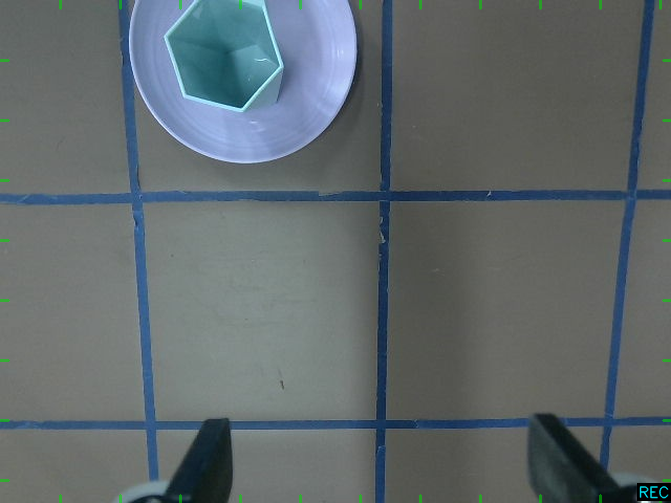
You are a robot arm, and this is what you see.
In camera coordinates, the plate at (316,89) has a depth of 45.6 cm.
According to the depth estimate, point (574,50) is 45.4 cm from the camera.
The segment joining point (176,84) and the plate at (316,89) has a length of 13.0 cm.
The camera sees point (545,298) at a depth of 49.4 cm.
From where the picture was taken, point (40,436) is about 51.8 cm away.
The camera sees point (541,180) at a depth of 47.4 cm.
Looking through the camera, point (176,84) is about 45.3 cm away.
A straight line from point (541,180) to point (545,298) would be 12.0 cm long.
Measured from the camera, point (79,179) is 47.5 cm away.
